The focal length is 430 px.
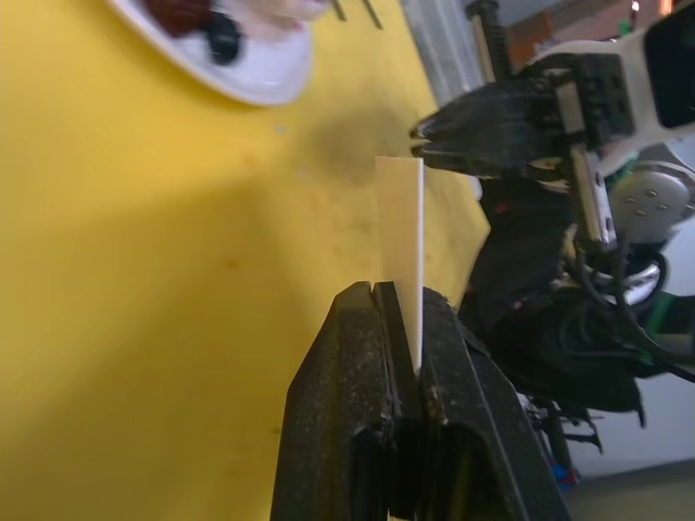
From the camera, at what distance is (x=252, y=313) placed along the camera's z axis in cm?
12.4

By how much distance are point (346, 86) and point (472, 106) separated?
0.110m

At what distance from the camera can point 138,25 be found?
10.3 centimetres

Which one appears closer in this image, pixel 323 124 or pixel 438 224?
pixel 323 124

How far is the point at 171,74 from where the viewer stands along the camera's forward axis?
0.125 m

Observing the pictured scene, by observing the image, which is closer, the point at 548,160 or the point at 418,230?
the point at 418,230

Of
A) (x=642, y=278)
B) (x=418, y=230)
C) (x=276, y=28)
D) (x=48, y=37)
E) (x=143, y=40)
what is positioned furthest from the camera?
(x=642, y=278)

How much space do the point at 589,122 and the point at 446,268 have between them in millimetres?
181

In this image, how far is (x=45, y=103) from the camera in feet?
0.296

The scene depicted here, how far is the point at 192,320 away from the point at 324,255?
0.072 meters

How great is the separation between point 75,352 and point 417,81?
401 millimetres

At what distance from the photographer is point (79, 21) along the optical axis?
10.3 centimetres

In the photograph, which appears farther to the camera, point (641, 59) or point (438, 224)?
point (438, 224)

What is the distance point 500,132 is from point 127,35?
0.400ft

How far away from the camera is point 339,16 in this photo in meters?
0.260

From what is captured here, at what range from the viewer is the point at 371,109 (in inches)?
10.36

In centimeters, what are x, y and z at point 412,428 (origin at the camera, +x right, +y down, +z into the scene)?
(0.9, 2.4, 5.8)

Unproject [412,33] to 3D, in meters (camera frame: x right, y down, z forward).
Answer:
(0.067, -0.234, 0.448)

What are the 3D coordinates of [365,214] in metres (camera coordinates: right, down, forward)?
(0.009, -0.020, 0.212)

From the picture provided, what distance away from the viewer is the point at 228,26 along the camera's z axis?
12.9 centimetres

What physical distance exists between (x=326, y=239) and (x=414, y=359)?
0.112m

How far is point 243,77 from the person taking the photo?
136mm

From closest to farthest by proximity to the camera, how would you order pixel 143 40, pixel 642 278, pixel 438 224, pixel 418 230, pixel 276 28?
pixel 418 230, pixel 143 40, pixel 276 28, pixel 642 278, pixel 438 224
